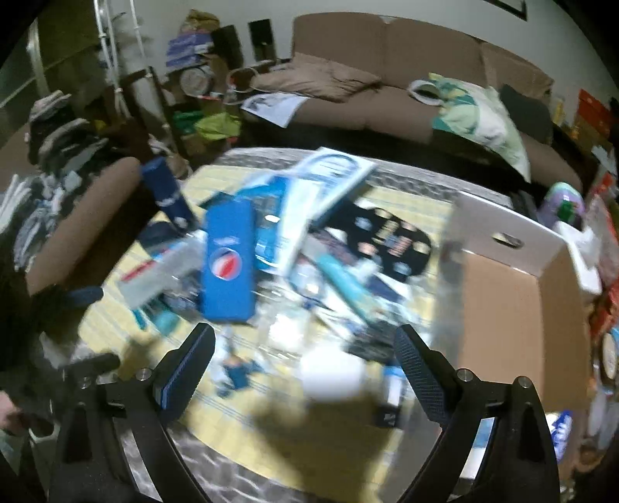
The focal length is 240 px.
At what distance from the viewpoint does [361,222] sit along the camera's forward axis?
37.3 cm

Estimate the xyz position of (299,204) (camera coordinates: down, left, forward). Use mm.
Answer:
(-79, 6, 358)

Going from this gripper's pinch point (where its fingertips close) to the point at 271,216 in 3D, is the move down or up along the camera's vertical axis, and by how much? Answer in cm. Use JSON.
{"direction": "up", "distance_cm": 9.6}

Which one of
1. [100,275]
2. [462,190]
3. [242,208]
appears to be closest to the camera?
[242,208]

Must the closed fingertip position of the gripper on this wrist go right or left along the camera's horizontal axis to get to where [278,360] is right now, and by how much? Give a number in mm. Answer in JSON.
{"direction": "left", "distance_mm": 31}

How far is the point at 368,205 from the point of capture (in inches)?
16.77

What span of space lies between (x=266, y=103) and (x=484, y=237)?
103.7cm

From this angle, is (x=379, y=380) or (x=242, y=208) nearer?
(x=379, y=380)

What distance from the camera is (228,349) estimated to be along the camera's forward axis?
0.273m

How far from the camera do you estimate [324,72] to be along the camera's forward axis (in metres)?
0.859

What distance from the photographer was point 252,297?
0.289m

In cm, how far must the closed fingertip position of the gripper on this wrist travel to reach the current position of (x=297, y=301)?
15.7

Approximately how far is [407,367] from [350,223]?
0.299 m

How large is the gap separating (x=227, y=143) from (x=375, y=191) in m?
1.139

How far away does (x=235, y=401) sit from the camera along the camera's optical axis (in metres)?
0.245

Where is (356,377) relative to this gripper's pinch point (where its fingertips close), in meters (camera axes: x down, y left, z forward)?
(0.098, -0.058, 0.107)

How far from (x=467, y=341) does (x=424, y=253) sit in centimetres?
15.4

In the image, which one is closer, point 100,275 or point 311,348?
point 311,348

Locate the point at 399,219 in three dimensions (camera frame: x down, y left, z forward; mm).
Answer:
(-64, -166, 385)

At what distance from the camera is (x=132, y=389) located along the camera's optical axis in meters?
0.057

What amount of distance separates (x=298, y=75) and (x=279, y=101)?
172 mm

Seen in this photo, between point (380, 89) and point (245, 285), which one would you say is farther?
point (380, 89)

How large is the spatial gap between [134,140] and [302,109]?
723mm

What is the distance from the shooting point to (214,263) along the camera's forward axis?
1.014ft

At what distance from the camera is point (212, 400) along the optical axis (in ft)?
0.805

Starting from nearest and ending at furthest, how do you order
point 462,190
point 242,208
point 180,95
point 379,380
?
1. point 379,380
2. point 242,208
3. point 462,190
4. point 180,95

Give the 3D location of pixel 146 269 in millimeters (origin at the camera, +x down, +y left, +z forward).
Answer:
(17, 206, 264)
